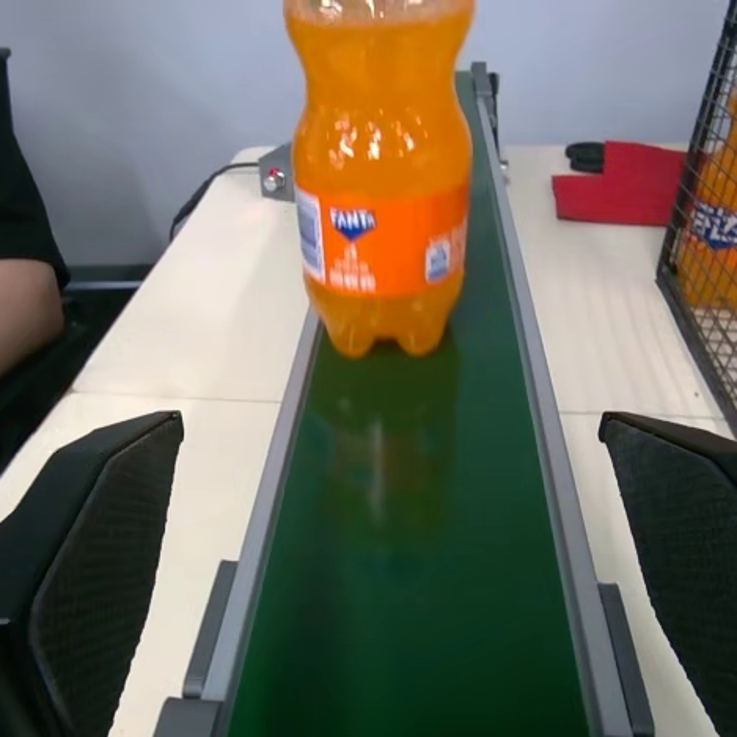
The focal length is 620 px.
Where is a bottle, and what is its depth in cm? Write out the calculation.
Pixel: (382, 145)
Opposite edges: (296, 179), (470, 179)
Apparent size = 470 - 296 = 174 px
Actual size: about 5.8 cm
Depth = focal length * actual size / apparent size = 620 * 5.8 / 174 = 20.7 cm
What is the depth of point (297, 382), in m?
0.22
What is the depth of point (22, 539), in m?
0.06
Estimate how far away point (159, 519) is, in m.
0.09
